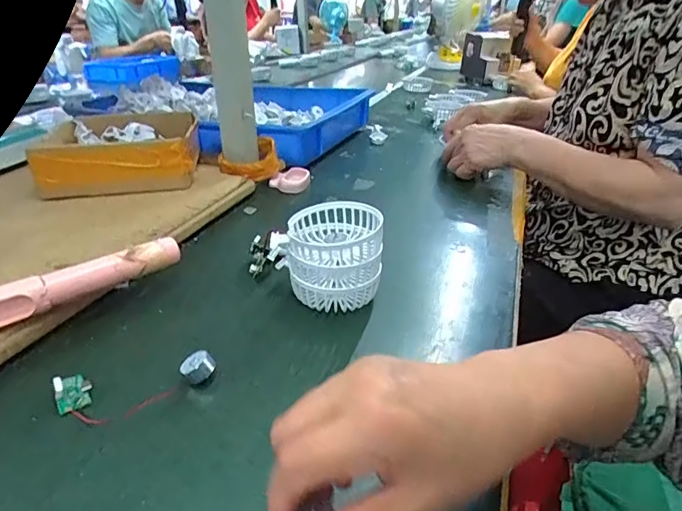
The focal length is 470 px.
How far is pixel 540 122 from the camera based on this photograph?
0.826 metres

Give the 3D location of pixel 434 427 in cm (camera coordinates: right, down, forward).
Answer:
(4.1, 7.5, 20.2)

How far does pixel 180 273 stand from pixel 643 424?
421mm

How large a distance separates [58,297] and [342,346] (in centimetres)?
24.0

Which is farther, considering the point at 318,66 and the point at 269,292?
the point at 318,66

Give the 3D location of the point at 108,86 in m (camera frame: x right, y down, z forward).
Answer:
(-0.720, -0.524, 1.440)

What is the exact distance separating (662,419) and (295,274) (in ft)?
0.964

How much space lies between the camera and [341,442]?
0.198 meters

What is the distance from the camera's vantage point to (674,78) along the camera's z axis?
54.5 cm

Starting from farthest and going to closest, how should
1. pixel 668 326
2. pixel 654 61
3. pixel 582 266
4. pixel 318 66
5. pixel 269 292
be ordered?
pixel 318 66, pixel 582 266, pixel 654 61, pixel 269 292, pixel 668 326

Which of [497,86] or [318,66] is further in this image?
[318,66]

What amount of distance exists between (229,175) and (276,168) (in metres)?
0.071

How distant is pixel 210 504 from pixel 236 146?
504 mm

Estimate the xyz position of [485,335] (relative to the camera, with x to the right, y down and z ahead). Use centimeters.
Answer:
(12.9, 7.2, 41.7)

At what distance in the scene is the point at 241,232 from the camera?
576mm

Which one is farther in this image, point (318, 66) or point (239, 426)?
point (318, 66)

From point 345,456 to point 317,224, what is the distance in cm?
29.7

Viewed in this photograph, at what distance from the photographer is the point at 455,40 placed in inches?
52.02

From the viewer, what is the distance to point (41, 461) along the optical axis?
0.300m

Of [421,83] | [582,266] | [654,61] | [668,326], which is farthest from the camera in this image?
[421,83]

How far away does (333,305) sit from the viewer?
435 mm

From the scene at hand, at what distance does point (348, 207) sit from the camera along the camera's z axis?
46.1cm

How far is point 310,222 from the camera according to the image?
46.4 cm
